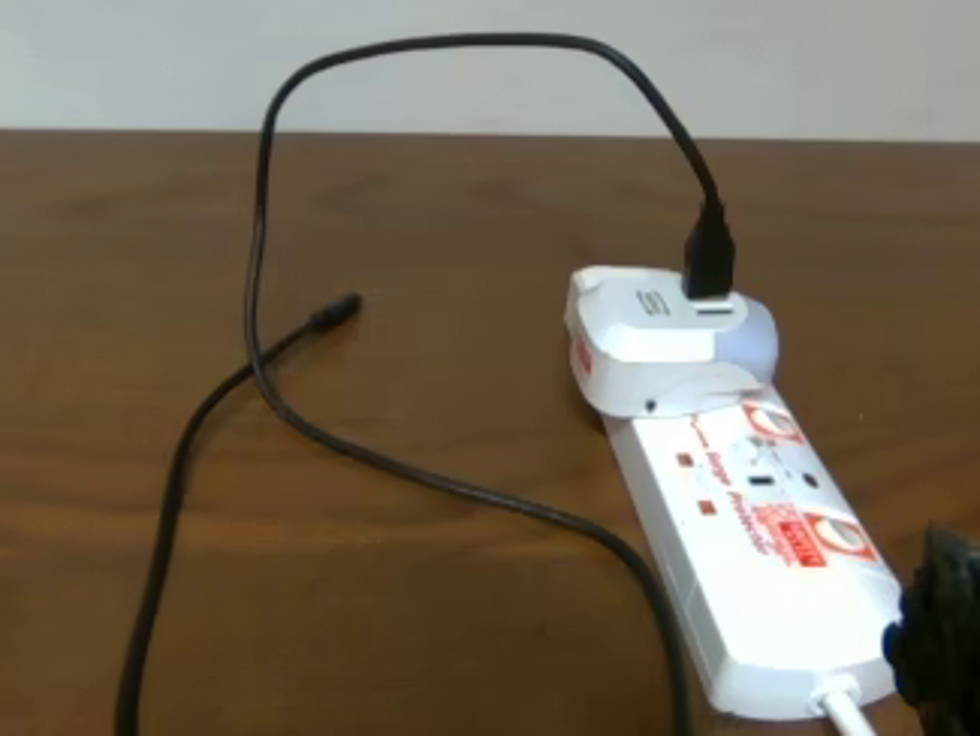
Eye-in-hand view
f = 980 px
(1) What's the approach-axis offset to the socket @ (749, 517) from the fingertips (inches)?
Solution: Roughly 6.8in ahead of the tips.
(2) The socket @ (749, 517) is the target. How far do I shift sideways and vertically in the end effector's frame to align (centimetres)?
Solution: To center the socket @ (749, 517) on the tool axis, the gripper moves 10.9cm to the right and 11.9cm down.
